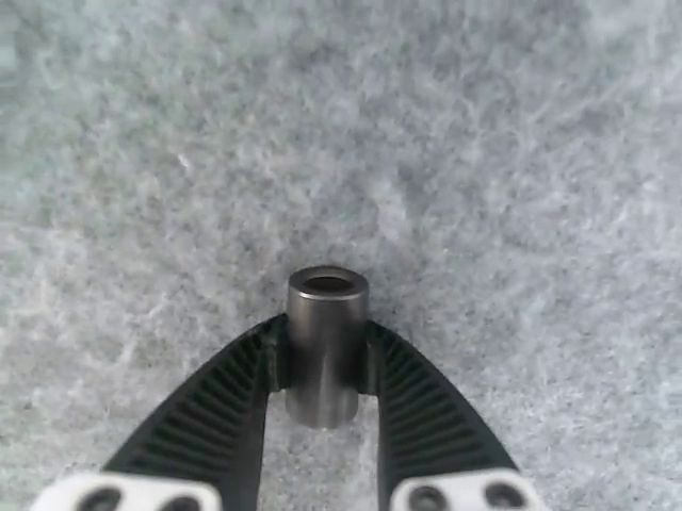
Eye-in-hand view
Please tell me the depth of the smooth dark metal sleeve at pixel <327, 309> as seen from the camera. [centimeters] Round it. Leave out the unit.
10

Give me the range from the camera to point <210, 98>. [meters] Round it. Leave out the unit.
0.10

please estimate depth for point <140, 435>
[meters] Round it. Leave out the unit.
0.08

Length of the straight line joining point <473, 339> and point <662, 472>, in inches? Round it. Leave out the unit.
3

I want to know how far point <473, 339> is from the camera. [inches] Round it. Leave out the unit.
5

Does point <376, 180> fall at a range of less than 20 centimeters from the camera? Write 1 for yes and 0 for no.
1

